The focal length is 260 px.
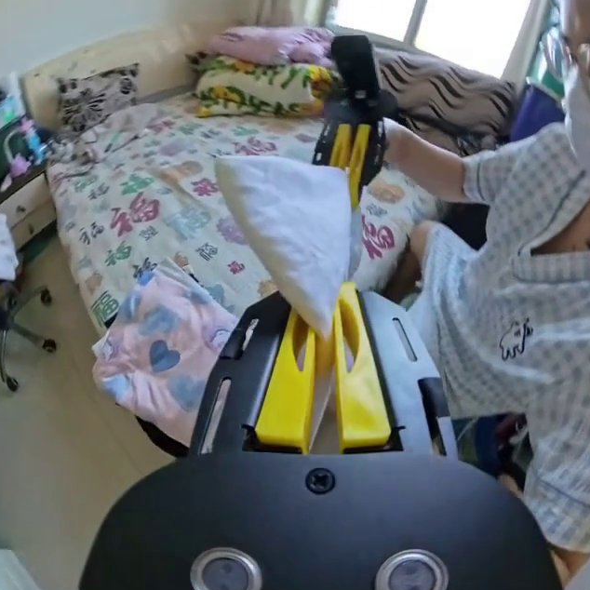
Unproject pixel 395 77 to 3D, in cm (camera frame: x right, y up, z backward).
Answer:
(60.8, 140.4, -123.7)

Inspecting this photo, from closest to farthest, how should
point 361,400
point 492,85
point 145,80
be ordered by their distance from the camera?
point 361,400
point 492,85
point 145,80

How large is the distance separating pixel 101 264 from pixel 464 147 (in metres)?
1.989

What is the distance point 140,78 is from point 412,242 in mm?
2478

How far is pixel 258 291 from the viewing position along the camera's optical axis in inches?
32.49

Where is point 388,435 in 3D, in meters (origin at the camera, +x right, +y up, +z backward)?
(0.024, -0.037, -0.061)

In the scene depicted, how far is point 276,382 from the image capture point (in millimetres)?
78

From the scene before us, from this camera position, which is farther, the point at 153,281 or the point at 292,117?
the point at 292,117

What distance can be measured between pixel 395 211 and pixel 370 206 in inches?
4.93

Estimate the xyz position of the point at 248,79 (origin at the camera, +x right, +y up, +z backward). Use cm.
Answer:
(-38.2, 149.8, -145.0)

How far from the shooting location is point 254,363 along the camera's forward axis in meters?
0.084

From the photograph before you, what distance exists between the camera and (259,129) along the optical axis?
1.471 meters

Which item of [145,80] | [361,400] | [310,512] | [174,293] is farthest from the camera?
[145,80]

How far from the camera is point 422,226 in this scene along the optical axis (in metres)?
1.009

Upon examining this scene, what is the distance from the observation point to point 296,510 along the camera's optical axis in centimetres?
4.3

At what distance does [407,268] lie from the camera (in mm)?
1028

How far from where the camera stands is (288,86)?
1.407 meters

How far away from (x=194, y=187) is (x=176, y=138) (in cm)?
61.3

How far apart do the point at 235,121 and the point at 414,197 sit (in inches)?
50.26

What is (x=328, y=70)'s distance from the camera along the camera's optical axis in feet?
4.782

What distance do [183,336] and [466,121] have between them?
176.6cm

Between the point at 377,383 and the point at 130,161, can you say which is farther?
the point at 130,161
